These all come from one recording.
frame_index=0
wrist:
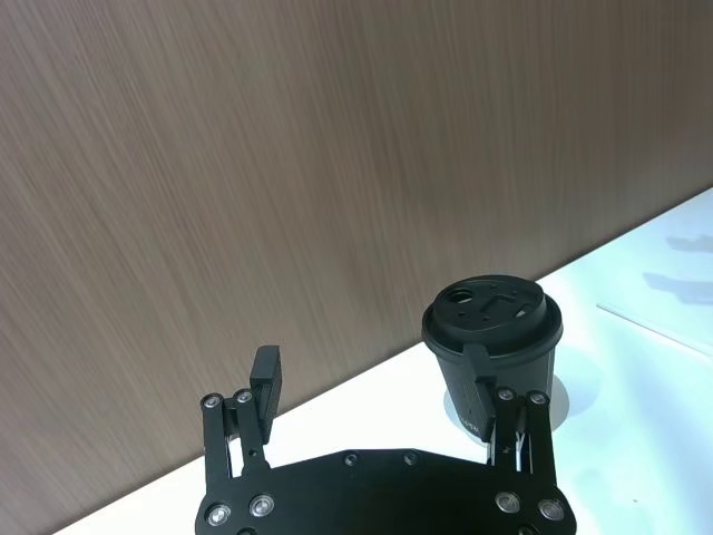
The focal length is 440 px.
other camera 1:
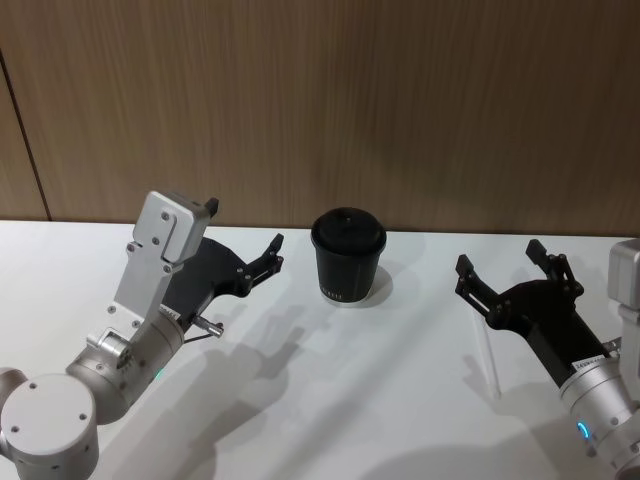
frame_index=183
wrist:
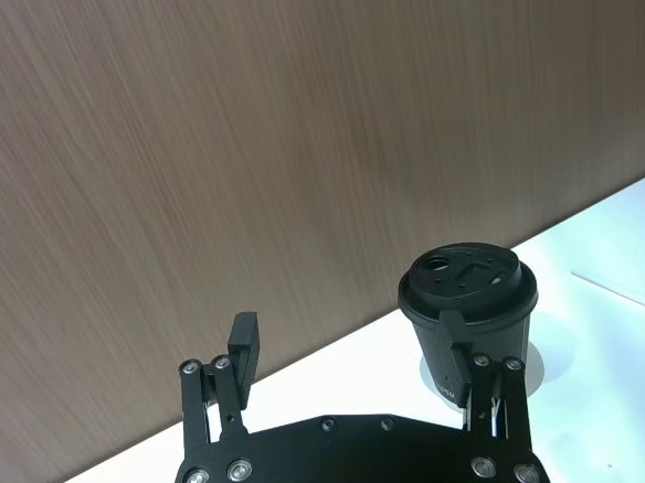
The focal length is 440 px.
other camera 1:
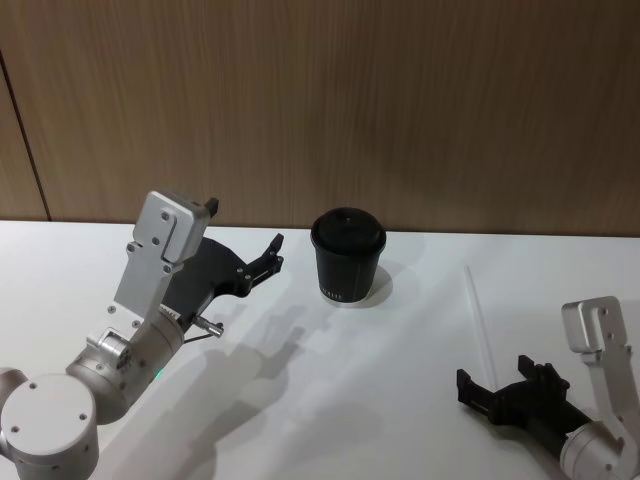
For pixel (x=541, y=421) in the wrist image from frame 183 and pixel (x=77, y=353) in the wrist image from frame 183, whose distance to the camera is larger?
pixel (x=77, y=353) in the wrist image from frame 183
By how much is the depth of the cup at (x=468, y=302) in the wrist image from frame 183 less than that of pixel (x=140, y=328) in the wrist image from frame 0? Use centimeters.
7.4 centimetres
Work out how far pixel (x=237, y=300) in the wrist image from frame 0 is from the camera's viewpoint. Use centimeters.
36.1 centimetres
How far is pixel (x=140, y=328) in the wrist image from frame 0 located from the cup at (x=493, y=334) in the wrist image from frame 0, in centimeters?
25.8 centimetres
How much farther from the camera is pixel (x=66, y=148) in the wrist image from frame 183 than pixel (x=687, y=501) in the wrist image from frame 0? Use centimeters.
4.5 centimetres
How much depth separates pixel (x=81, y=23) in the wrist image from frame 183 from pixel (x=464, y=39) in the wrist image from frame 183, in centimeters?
11.4 centimetres
